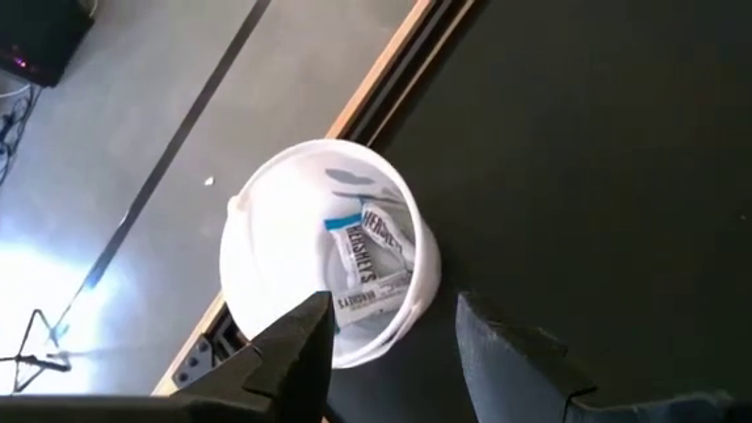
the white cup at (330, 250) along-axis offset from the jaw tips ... 0.255 m.
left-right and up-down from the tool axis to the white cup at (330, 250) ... 0.039 m left, then 0.082 m down.
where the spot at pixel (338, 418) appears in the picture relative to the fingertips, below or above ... Below.
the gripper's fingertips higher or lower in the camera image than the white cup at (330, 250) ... Lower.
